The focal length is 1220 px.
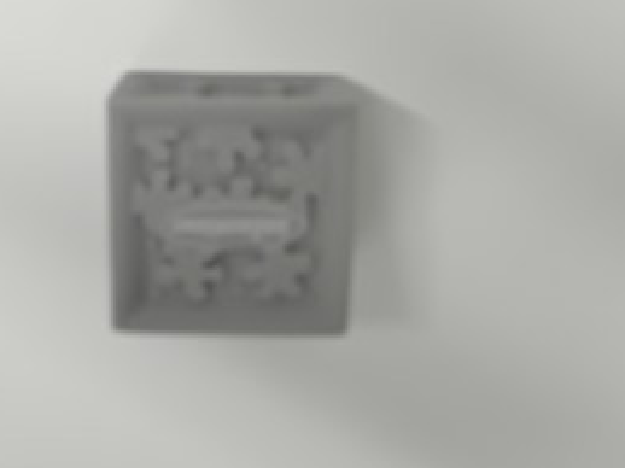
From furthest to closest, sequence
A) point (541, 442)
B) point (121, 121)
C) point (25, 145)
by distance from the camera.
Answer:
point (541, 442) > point (25, 145) > point (121, 121)

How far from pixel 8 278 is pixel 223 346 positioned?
0.198 ft

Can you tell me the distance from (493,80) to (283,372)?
95mm

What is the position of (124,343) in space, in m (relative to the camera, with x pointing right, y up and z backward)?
(-0.051, -0.030, -0.328)

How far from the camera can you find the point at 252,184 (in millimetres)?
269

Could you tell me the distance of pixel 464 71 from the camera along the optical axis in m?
0.317

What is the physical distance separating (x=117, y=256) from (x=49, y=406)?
0.079m

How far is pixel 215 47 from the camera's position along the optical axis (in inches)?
12.30

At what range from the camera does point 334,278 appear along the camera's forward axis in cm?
27.6

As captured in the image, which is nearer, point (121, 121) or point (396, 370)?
point (121, 121)

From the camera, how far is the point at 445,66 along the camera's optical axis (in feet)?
1.038

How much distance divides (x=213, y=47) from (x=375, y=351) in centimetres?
9.2

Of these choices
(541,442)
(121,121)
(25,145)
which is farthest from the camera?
(541,442)

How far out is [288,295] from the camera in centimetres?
27.6

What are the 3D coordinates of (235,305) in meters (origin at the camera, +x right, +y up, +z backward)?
(-0.018, -0.016, -0.277)

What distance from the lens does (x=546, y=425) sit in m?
0.339

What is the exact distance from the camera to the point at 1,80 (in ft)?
1.022

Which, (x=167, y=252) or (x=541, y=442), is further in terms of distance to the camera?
(x=541, y=442)

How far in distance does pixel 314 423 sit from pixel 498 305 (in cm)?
5.9

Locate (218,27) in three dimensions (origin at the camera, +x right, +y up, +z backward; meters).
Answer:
(-0.024, 0.052, -0.311)

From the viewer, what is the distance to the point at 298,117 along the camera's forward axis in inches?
10.51

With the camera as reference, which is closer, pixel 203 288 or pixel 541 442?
pixel 203 288

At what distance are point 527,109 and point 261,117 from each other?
0.085 m
